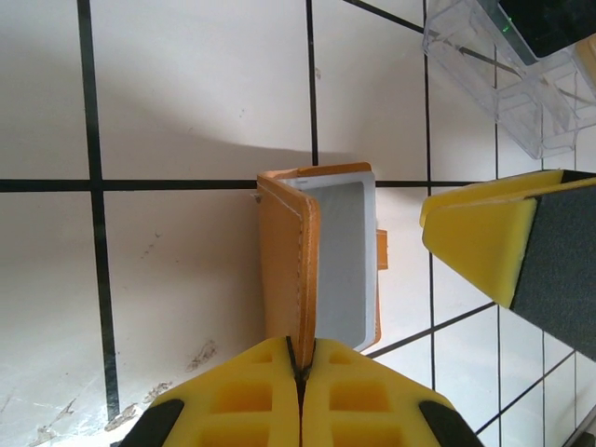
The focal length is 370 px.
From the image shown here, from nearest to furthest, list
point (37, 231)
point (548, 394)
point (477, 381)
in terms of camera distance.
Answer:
1. point (37, 231)
2. point (477, 381)
3. point (548, 394)

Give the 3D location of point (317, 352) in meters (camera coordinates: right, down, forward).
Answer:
(0.005, 0.029, 0.083)

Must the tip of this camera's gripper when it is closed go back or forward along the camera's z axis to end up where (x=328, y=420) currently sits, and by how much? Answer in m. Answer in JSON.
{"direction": "back", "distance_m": 0.035}

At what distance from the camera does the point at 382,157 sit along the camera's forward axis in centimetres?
21.7

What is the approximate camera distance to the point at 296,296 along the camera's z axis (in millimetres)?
84

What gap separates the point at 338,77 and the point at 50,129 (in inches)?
5.35

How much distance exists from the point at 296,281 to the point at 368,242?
109 mm

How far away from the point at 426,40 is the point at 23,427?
284mm

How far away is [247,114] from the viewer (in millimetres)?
162

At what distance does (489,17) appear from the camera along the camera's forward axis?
0.790ft

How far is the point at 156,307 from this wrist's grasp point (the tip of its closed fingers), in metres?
0.071

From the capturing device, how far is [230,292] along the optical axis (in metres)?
0.159

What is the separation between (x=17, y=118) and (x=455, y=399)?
308 millimetres

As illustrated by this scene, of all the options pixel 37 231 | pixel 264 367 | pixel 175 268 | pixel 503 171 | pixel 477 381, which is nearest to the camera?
pixel 264 367

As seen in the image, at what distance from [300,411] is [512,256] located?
0.084 metres

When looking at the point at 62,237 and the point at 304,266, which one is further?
the point at 62,237

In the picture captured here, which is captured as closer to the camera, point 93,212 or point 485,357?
point 93,212

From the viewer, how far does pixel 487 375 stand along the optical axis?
30.3cm

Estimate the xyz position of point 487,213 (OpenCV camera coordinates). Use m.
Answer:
(0.062, -0.004, 0.118)

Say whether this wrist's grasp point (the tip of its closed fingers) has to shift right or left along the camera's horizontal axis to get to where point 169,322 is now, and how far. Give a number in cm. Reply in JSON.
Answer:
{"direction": "left", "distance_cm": 5.1}

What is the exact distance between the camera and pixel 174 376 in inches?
5.68

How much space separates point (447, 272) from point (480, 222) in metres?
0.154

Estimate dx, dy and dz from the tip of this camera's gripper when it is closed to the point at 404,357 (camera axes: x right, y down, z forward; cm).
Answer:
(6.8, 5.0, 14.0)

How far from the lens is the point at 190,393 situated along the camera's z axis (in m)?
0.066

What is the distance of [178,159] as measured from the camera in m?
0.144

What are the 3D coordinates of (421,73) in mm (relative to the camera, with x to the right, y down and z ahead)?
(82, -100, 239)
